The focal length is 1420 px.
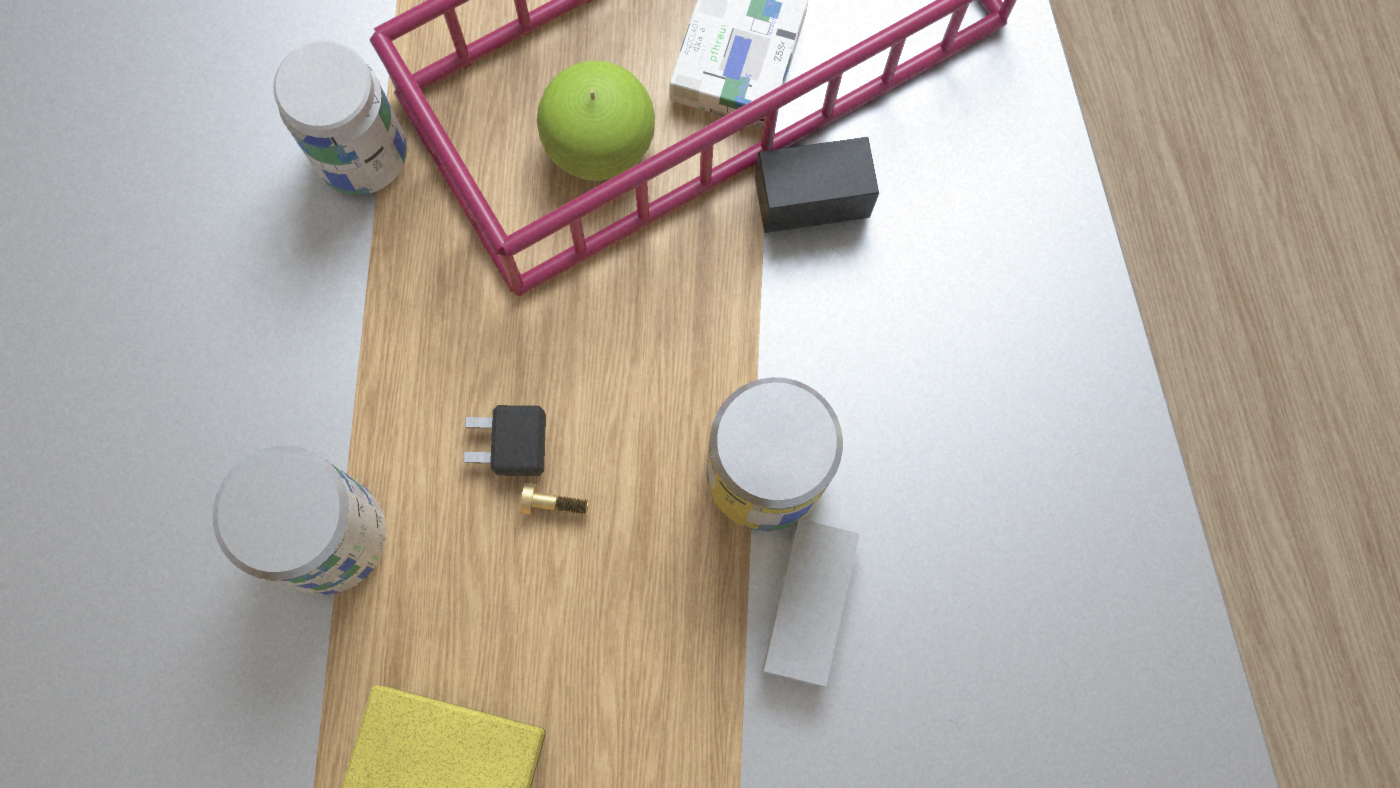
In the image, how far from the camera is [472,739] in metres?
0.821

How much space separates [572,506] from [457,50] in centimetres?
30.7

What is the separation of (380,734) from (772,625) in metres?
0.240

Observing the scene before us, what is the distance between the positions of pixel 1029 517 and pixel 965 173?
0.230 metres

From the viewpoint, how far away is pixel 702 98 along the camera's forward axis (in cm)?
92.5

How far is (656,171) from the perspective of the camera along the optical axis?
2.761ft

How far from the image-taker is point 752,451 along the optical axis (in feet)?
2.566

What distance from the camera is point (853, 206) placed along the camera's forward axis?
0.900 metres

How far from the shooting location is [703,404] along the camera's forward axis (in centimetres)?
90.0

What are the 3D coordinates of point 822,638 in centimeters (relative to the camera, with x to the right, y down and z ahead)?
(7.3, 14.5, 84.3)

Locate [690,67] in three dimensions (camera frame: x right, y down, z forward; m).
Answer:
(-0.006, -0.211, 0.920)

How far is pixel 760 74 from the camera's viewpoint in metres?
0.920

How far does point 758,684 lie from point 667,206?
12.08 inches

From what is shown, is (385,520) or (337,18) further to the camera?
(337,18)

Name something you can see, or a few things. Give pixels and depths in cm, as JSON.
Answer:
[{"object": "jar", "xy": [340, 117], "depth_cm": 82.4}, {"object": "box", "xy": [816, 184], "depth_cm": 88.4}]

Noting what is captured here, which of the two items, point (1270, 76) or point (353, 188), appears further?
point (1270, 76)

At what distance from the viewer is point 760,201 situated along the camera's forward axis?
91.8 centimetres
